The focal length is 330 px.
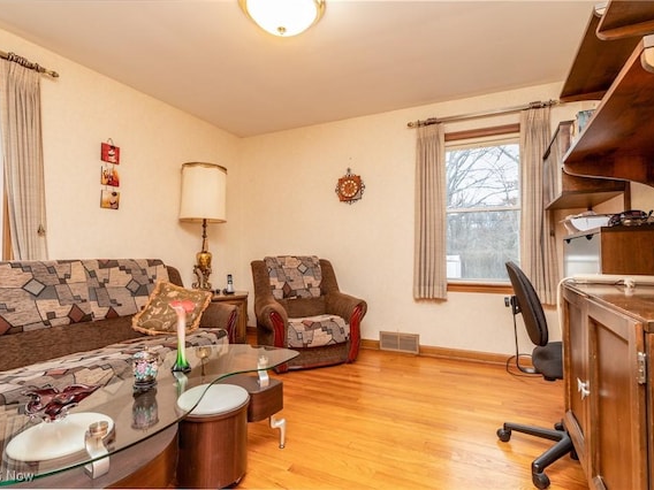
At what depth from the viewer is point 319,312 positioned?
346cm

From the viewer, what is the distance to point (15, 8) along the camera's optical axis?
82.7 inches

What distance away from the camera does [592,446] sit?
1.00m

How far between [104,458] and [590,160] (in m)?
2.10

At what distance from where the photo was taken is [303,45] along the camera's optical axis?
237 centimetres

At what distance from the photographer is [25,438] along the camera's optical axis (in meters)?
1.03

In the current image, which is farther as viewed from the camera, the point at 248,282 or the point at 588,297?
the point at 248,282

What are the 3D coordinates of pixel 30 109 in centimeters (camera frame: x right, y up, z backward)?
(-206, 94, -237)

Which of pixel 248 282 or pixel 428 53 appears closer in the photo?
pixel 428 53

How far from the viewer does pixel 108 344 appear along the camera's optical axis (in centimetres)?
227

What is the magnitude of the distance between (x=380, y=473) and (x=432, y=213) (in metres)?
2.33

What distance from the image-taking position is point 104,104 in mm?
2866

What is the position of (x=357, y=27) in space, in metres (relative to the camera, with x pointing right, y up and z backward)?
(0.20, 1.44, -2.17)

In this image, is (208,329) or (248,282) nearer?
(208,329)

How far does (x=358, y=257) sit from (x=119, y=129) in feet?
8.46

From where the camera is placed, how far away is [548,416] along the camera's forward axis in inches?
78.1

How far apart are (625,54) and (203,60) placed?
2.64 metres

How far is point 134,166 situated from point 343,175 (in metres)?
2.08

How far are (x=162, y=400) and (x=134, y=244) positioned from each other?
87.3 inches

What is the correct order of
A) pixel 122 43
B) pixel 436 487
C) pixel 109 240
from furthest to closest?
pixel 109 240 > pixel 122 43 > pixel 436 487

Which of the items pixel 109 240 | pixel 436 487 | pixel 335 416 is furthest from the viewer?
pixel 109 240

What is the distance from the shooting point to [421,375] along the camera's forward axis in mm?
2742

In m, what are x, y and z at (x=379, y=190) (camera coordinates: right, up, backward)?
(0.58, 0.60, -3.58)
